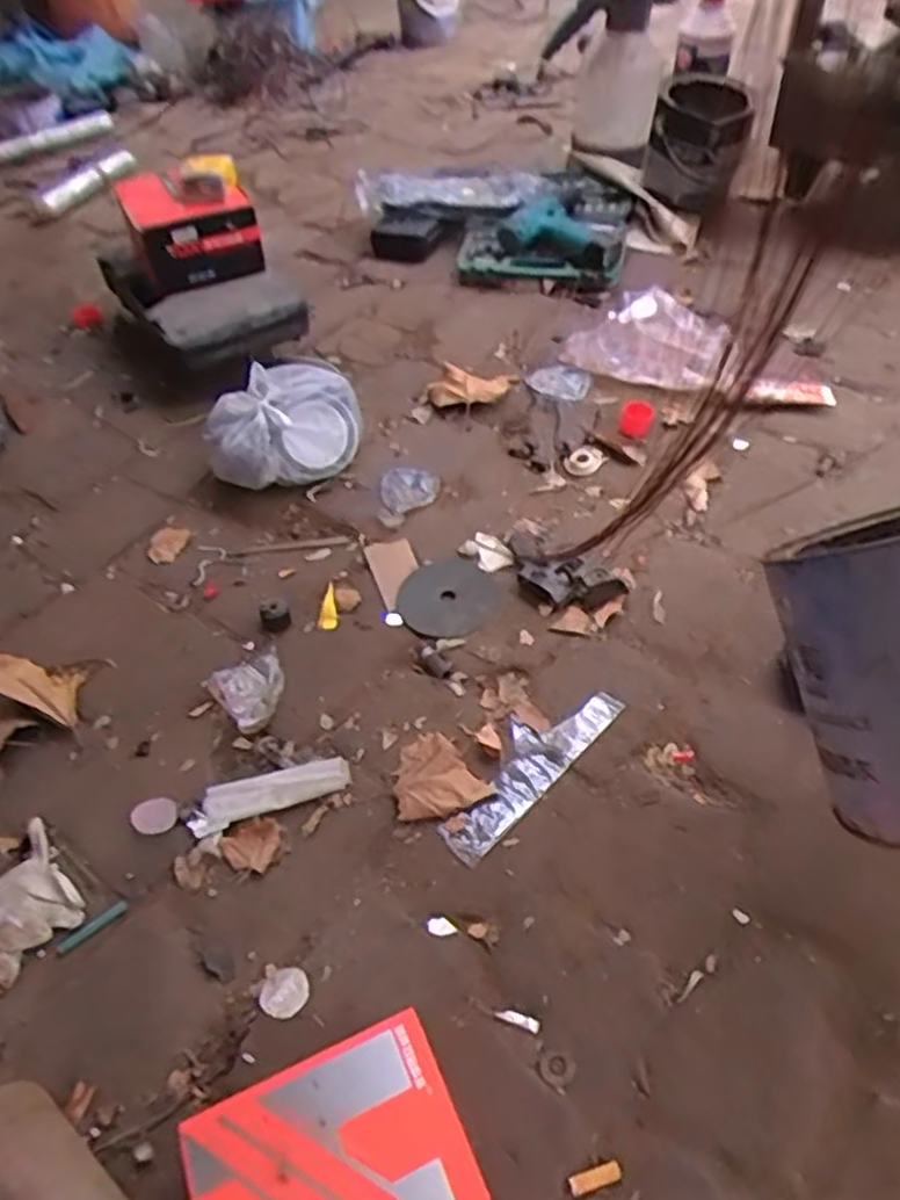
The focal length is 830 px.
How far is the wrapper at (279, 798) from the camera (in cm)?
67.7
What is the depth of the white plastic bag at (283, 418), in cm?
93.6
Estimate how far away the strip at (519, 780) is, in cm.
69.2
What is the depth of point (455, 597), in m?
0.820
